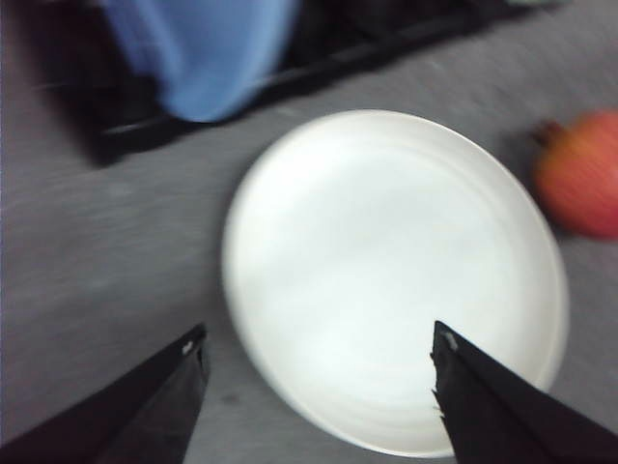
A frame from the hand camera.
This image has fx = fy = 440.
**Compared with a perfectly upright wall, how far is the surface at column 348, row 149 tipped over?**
59 degrees

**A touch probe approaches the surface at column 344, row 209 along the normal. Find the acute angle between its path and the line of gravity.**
3 degrees

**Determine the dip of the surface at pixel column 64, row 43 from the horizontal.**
71 degrees

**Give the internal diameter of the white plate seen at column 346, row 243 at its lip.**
19.9 centimeters

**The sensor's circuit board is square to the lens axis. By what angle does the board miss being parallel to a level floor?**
20 degrees

